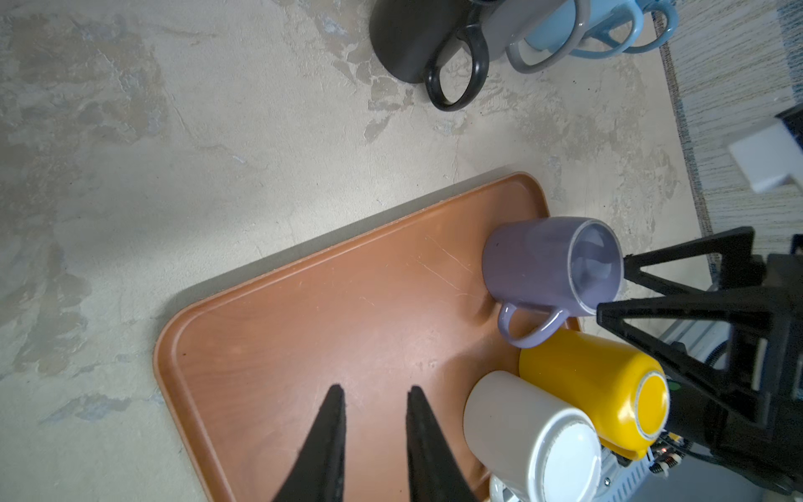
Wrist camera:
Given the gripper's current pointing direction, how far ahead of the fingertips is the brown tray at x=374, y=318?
Something like 13.3 cm.
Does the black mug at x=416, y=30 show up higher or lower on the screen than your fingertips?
In the photo, the black mug at x=416, y=30 appears higher than the fingertips.
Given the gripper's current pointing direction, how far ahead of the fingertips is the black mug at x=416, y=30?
Something like 20.1 cm.
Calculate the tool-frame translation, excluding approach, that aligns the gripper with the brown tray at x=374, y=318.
Move the gripper 0.7 cm left and 7.9 cm down.
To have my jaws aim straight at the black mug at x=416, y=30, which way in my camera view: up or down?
Nudge it up.
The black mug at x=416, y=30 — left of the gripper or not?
No
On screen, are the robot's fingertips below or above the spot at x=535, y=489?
The robot's fingertips appear above the spot at x=535, y=489 in the image.
